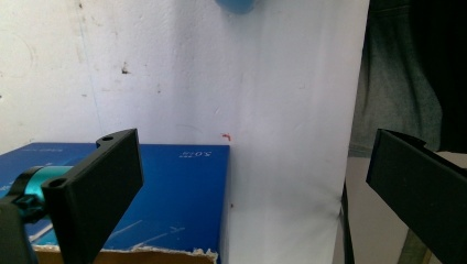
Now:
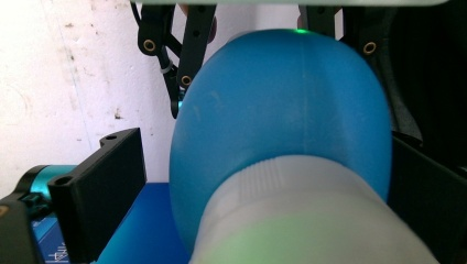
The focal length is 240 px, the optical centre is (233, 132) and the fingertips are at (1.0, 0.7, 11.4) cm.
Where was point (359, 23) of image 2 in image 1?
out of view
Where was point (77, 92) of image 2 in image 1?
[84, 44]
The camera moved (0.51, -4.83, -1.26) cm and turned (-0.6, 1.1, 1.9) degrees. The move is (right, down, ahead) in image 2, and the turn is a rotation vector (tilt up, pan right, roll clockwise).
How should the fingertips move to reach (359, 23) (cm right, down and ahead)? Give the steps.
Same point in image 1: out of view, so can't triangulate
Depth by eye ≈ 10.4 cm
Right of the camera = (x − centre x) × depth / focal length = (359 − 233) × 10.4 / 240 = 5.5 cm
Down from the camera = (y − centre y) × depth / focal length = (23 − 132) × 10.4 / 240 = -4.7 cm
Offset = (right, down, depth) − fingertips = (5.5, -4.7, 10.4) − (1.0, 0.7, 11.4) = (4.5, -5.4, -1.0) cm
Would closing now pinch that exact spot? no
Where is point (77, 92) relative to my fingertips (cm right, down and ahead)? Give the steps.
Same point in image 1: (84, 44)
Lens distortion: small
Without the rotation = (84, 44) rotated by (0.6, -1.1, -1.9) degrees = (74, 45)
Disparity in y = 45 − 92 = -47 px
Pixels from centre = 45 − 132 = -87 px
Depth = (focal length × move down − pixels from centre × move ahead) / disparity = (240 × (-4.83) − (-87) × (-1.26)) / (-47) = (-1159.2 − 109.62) / (-47) = -1268.82 / (-47) = 27.0 cm
Right of the camera = (x − centre x) × depth / focal length = (77 − 233) × 27.0 / 240 = -17.6 cm
Down from the camera = (y − centre y) × depth / focal length = (92 − 132) × 27.0 / 240 = -4.5 cm
Offset = (right, down, depth) − fingertips = (-17.6, -4.5, 27.0) − (1.0, 0.7, 11.4) = (-18.6, -5.2, 15.6) cm
Would closing now pinch that exact spot? no
